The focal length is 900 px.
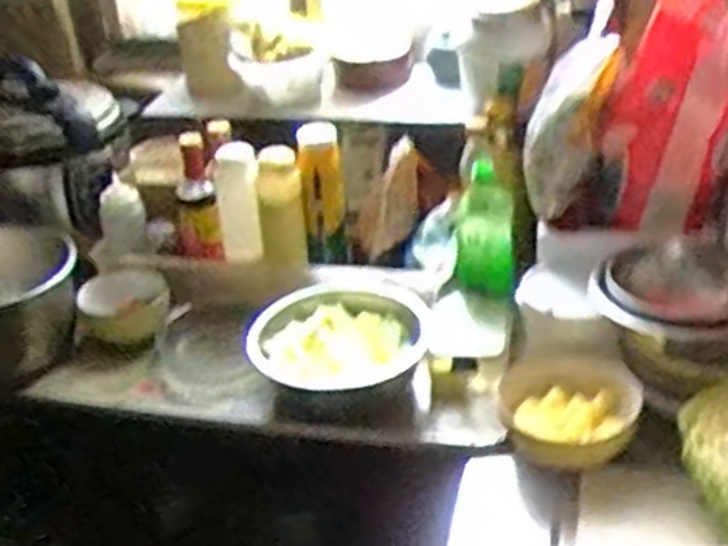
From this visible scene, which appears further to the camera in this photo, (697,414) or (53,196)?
(53,196)

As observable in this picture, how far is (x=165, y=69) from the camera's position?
1.76m

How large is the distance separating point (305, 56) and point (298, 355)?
1.964ft

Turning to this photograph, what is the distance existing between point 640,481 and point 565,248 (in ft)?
1.14

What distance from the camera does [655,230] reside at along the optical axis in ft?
3.87

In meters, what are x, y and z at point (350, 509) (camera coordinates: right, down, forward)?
(-0.020, 0.330, 1.256)

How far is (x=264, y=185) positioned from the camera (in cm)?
134.0

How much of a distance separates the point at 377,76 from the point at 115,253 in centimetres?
54.3

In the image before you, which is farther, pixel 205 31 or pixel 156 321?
pixel 205 31

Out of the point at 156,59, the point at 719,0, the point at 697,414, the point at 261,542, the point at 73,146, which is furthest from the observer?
the point at 156,59

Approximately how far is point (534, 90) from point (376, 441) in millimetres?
604

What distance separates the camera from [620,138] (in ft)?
3.75

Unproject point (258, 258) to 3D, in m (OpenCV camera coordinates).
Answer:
(-0.163, -0.023, 1.384)

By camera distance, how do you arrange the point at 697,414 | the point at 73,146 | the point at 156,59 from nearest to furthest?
the point at 697,414 → the point at 73,146 → the point at 156,59

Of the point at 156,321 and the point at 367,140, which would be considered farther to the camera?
the point at 367,140

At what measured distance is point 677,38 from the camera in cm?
106.2

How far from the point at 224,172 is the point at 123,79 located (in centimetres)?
58.2

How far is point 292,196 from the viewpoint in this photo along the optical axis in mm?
1365

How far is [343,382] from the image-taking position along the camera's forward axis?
1094mm

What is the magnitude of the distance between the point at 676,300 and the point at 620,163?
0.676 ft

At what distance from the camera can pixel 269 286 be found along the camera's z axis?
4.326 feet

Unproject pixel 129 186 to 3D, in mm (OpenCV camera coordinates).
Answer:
(-361, -133, 1380)

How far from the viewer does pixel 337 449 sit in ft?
3.92
